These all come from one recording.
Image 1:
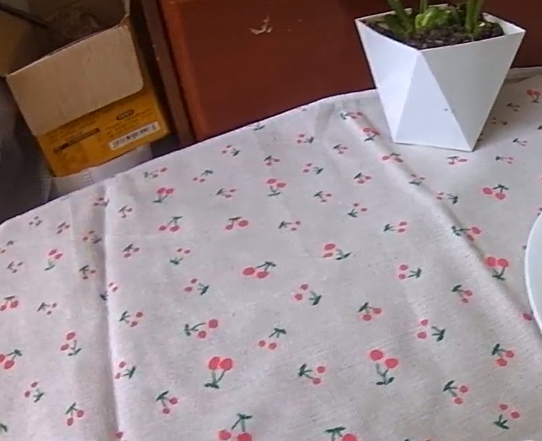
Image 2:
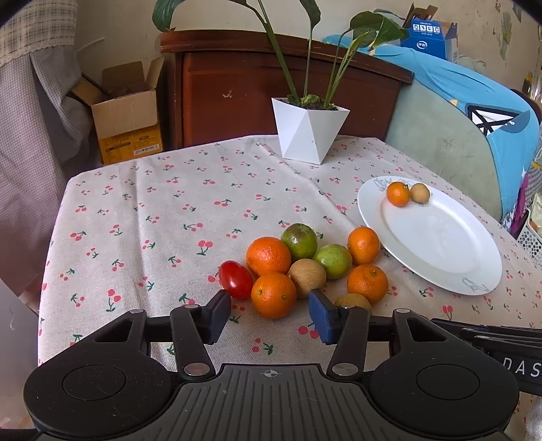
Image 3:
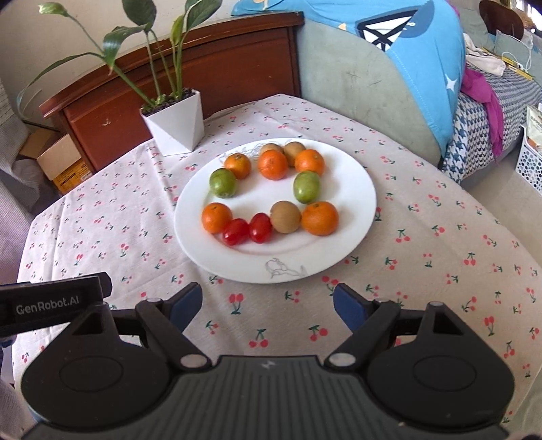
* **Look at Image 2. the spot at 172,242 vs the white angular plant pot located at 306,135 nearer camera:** spot at 172,242
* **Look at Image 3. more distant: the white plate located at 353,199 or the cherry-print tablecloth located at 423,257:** white plate
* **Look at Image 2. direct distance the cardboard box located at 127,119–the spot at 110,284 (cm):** 34.2
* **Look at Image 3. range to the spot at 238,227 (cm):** 21.5
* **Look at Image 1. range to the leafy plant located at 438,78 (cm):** 29.7
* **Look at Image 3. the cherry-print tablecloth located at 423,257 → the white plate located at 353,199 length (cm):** 8.5
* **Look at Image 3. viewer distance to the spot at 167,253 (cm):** 23.4
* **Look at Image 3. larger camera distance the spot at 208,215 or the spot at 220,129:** spot at 220,129
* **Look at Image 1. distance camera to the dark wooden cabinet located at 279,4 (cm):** 34.2
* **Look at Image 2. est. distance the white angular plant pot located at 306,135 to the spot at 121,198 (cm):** 23.8
